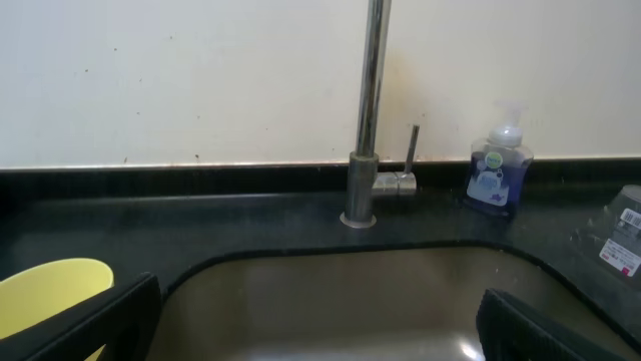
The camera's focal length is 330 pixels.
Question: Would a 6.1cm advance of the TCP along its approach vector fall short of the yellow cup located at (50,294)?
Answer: Yes.

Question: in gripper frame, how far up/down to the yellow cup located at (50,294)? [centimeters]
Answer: Down by 11cm.

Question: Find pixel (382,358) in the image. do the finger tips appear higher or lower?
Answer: Higher.

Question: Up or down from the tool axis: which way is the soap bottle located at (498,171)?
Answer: Down.

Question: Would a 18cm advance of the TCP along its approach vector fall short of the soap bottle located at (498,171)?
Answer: Yes.

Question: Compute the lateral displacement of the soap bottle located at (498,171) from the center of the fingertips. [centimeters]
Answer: Right by 24cm.

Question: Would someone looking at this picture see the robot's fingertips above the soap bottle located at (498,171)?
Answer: No.

